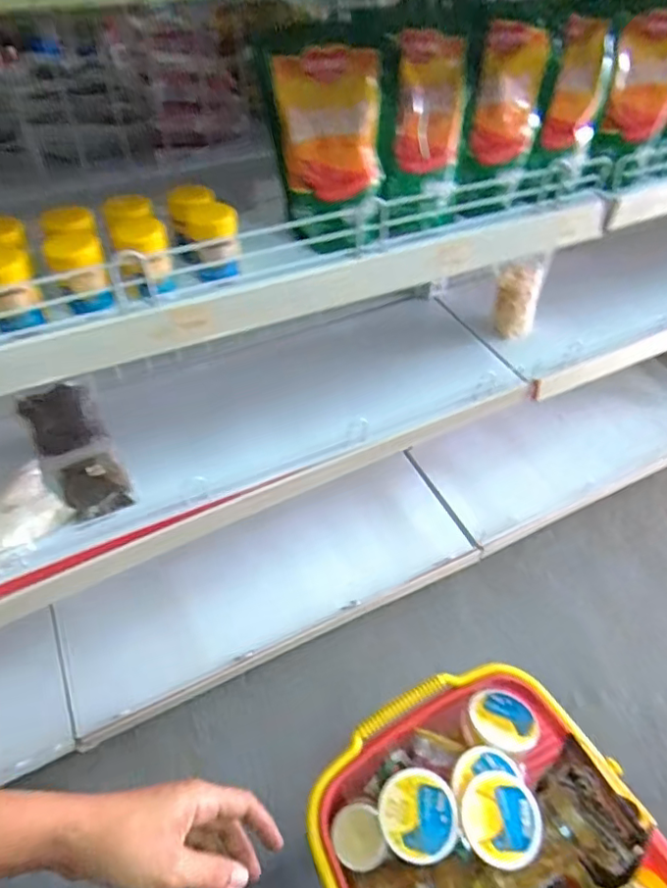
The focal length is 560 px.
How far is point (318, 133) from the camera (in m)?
0.497
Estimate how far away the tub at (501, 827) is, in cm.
51.6
